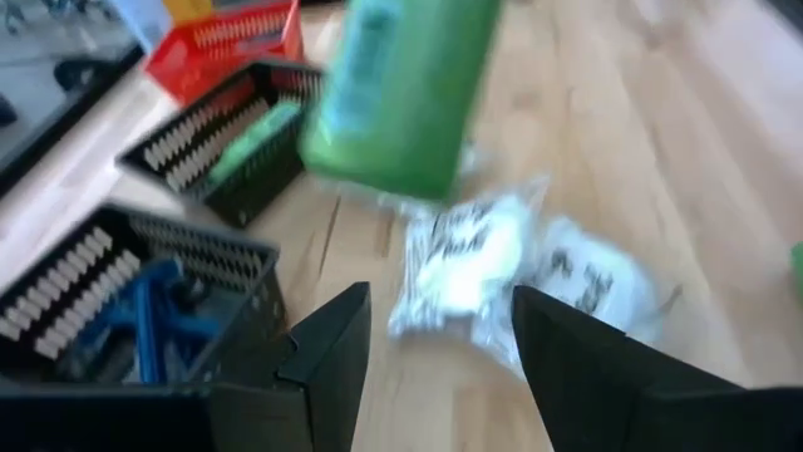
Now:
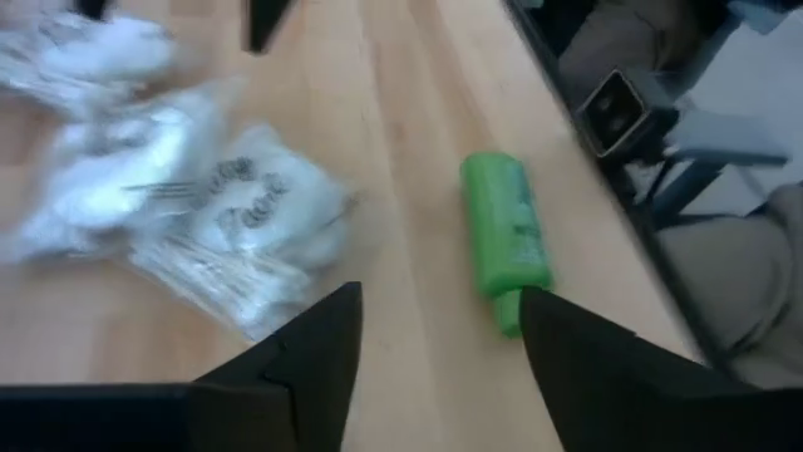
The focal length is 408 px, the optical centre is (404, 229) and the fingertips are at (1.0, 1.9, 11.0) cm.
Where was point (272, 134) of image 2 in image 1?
[573, 225]
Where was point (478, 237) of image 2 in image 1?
out of view
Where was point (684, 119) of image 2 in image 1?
out of view
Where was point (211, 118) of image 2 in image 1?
[530, 216]
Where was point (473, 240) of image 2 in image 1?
out of view
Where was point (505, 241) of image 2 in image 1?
out of view
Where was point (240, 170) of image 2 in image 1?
[558, 260]
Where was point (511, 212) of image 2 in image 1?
out of view
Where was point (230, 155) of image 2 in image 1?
[546, 247]
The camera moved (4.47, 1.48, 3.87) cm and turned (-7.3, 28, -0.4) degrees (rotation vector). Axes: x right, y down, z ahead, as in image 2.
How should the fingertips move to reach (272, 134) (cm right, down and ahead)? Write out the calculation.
Same point in image 1: (573, 225)
Lens distortion: small
With the camera's turn undone = (573, 225) rotated by (7.3, -28, 0.4) degrees = (365, 174)
Shift in x = 365 - 272 = 93 px
Pixels from centre = 365 - 404 = -39 px
Depth = (focal length · move right - pixels from centre · move ahead) / shift = (408 · 4.47 - (-39) · 3.87) / 93 = (1823.76 - (-150.93)) / 93 = 1974.69 / 93 = 21.2 cm
Right of the camera = (x - centre x) · depth / focal length = (272 - 404) · 21.2 / 408 = -6.9 cm
Down from the camera = (y - centre y) · depth / focal length = (134 - 229) · 21.2 / 408 = -4.9 cm
From the fingertips = (right, down, depth) - fingertips = (-6.9, -4.9, 21.2) - (1.0, 1.9, 11.0) = (-7.9, -6.8, 10.2) cm
If I closed now, would that point be between the fingertips? no
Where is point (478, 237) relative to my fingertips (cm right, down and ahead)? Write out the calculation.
Same point in image 1: out of view, so can't triangulate
Depth by eye ≈ 19.8 cm
Right of the camera = (x - centre x) · depth / focal length = (478 - 404) · 19.8 / 408 = 3.6 cm
Down from the camera = (y - centre y) · depth / focal length = (237 - 229) · 19.8 / 408 = 0.4 cm
From the fingertips = (right, down, depth) - fingertips = (3.6, 0.4, 19.8) - (1.0, 1.9, 11.0) = (2.6, -1.5, 8.8) cm
If I closed now, would that point be between the fingertips? no
